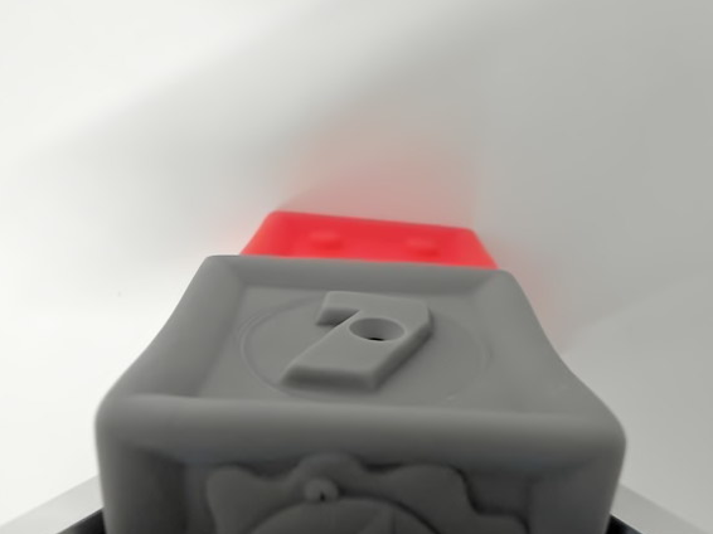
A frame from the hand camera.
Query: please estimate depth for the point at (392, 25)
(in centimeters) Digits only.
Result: 15.3
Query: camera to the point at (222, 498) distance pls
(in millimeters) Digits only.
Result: 72
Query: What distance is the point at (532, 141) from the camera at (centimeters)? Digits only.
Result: 16.0
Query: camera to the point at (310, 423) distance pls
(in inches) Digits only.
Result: 2.7
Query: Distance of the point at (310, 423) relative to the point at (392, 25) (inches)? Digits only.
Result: 4.5
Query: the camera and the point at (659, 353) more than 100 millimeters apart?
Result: yes
